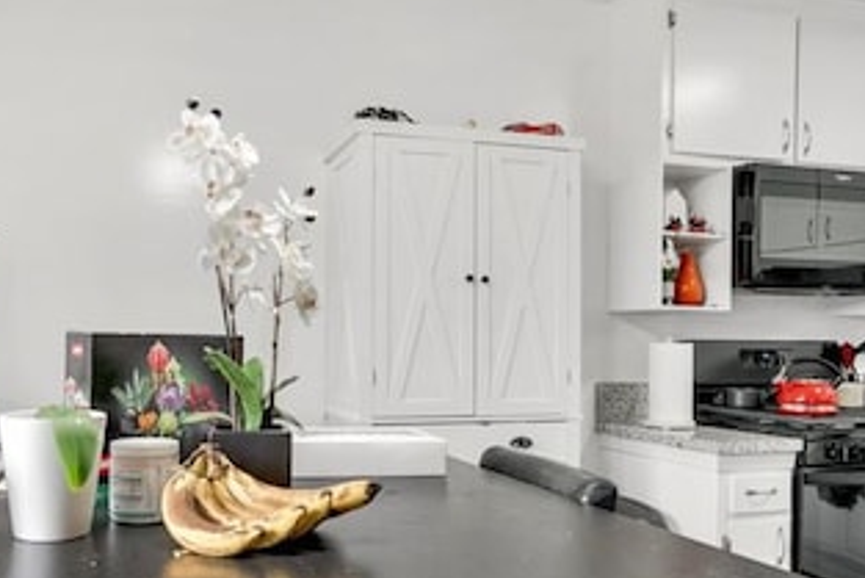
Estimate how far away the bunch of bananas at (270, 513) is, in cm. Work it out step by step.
Opposite edges: (179, 465), (364, 507)
True span ≈ 25.3 cm
Span in pixels = √((364 - 179)² + (507 - 465)²) = 190 px
Focal length ≈ 960 px
Distance = focal length · true span / span in pixels = 960 · 25.3 / 190 = 127.8 cm
